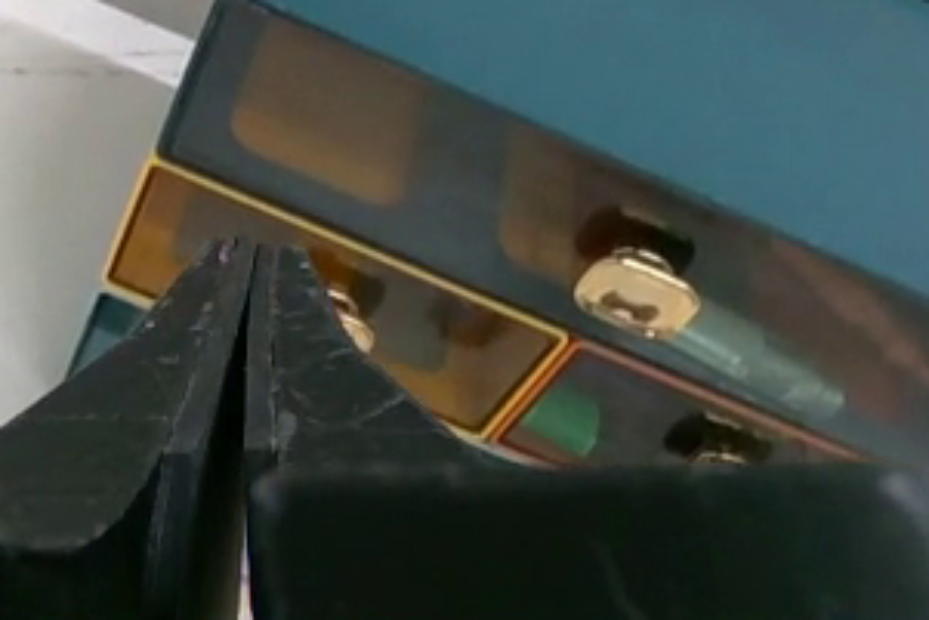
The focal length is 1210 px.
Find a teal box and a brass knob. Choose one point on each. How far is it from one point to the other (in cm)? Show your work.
Teal box: at (501, 53), depth ≈ 39.5 cm
Brass knob: at (631, 288), depth ≈ 38.8 cm
Difference in the image plane ≈ 8.6 cm
Depth difference = 39.5 − 38.8 = 0.7 cm
Distance = √(difference in the image plane² + depth difference²) = √(8.6² + 0.7²) = 8.6 cm
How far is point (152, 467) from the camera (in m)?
0.079
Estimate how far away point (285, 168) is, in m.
0.405
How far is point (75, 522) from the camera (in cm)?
6.8
